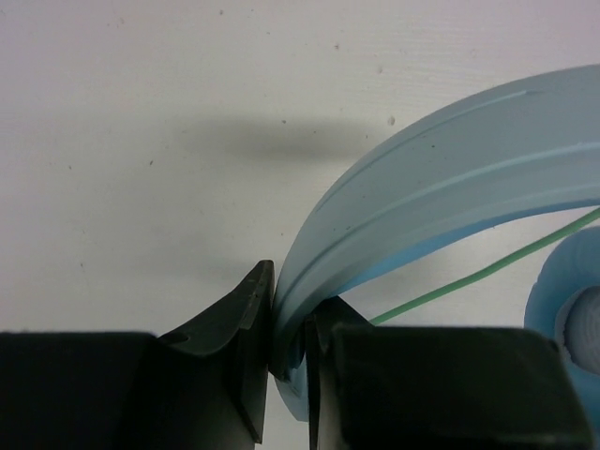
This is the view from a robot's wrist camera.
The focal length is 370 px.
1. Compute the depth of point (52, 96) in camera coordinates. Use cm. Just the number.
32.8
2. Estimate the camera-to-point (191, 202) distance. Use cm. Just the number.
34.0
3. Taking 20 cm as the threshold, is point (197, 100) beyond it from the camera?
yep
